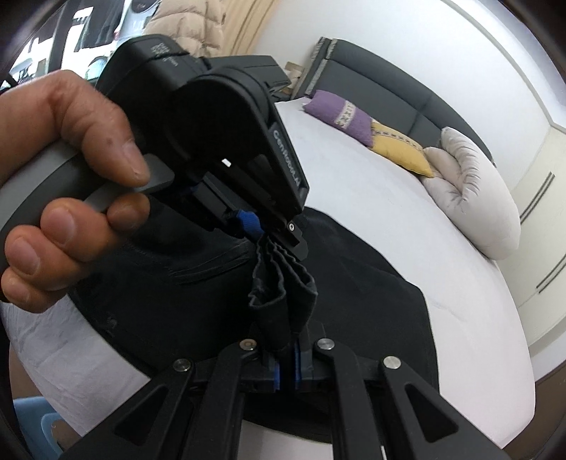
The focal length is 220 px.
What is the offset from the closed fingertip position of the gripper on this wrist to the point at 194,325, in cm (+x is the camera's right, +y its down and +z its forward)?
(-6.0, 2.0, 0.3)

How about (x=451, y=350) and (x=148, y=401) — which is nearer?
(x=148, y=401)

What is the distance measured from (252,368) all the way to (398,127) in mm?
1674

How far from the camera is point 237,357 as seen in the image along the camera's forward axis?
0.244ft

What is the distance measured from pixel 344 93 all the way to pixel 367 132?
0.59 metres

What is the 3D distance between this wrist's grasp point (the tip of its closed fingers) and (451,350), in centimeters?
26.5

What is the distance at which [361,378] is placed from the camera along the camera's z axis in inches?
2.37

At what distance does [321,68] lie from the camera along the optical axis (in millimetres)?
1160

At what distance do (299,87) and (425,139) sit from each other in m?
0.99

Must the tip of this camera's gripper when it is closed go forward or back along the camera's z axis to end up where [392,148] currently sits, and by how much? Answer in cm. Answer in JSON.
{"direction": "forward", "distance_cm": 77.1}

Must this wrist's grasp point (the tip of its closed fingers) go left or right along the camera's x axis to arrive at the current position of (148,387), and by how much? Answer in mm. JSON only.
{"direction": "left", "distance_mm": 47}

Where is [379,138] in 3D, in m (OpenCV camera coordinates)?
(0.491, -0.517, 0.918)

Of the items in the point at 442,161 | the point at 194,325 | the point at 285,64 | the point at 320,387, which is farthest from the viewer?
the point at 285,64

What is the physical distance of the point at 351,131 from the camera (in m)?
0.91

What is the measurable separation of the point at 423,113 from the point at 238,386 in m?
1.79

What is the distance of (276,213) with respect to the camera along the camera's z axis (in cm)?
12.2

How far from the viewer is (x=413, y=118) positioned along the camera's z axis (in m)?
1.17

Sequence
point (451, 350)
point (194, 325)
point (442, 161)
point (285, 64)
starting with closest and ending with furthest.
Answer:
point (194, 325) → point (451, 350) → point (442, 161) → point (285, 64)

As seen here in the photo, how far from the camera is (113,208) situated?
67 millimetres

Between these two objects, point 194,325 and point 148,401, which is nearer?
point 148,401

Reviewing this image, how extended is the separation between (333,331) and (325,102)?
1.10 meters

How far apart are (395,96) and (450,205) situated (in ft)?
3.21

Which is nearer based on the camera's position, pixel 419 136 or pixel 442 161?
pixel 442 161

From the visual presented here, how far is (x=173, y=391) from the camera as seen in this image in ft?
0.17

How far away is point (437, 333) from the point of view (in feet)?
0.71

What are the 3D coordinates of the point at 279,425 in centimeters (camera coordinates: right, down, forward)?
(0.0, 11.5, 10.1)

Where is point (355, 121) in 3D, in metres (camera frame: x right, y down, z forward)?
(0.371, -0.600, 0.914)
